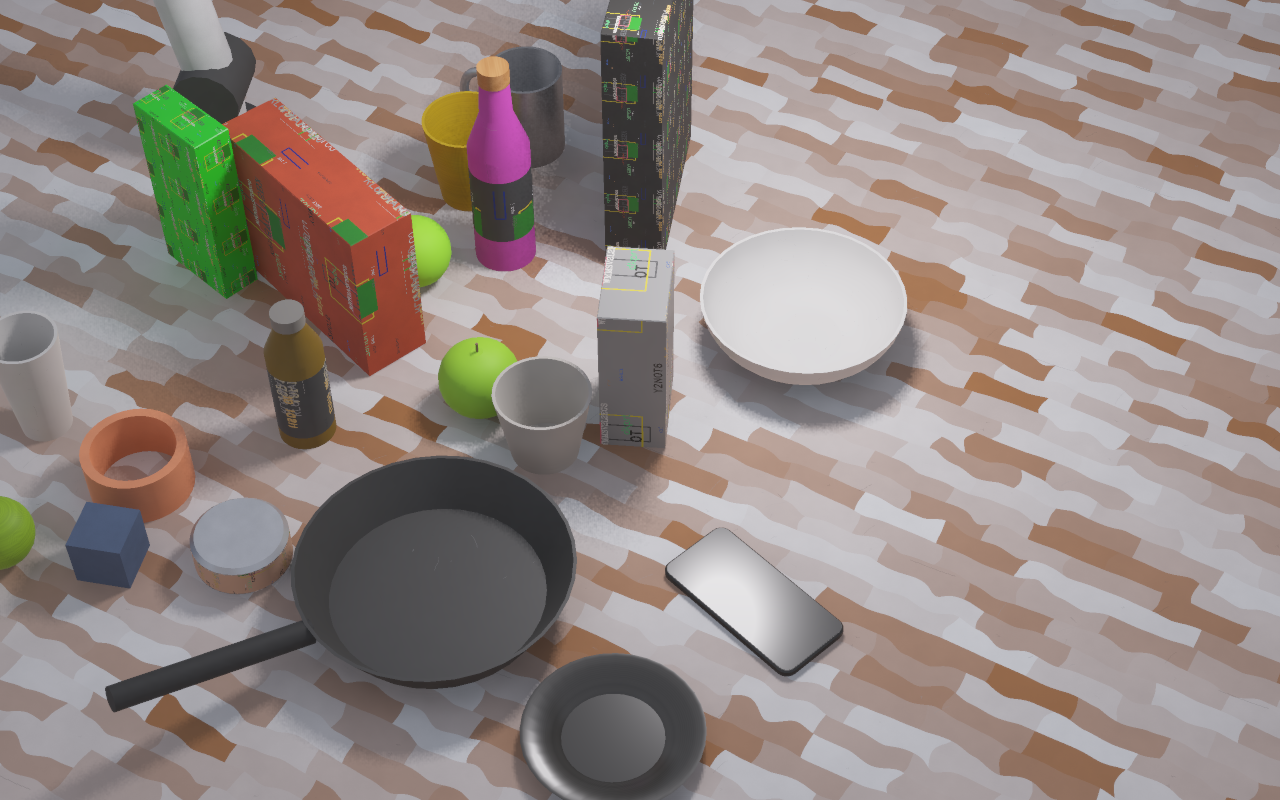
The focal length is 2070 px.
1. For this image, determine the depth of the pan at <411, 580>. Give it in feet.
roughly 5.8 ft
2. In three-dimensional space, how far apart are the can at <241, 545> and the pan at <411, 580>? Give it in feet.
roughly 0.5 ft
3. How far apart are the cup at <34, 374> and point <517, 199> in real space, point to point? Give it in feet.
roughly 1.6 ft
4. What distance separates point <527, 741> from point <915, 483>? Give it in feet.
roughly 1.4 ft
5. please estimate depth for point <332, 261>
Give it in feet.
roughly 6.1 ft
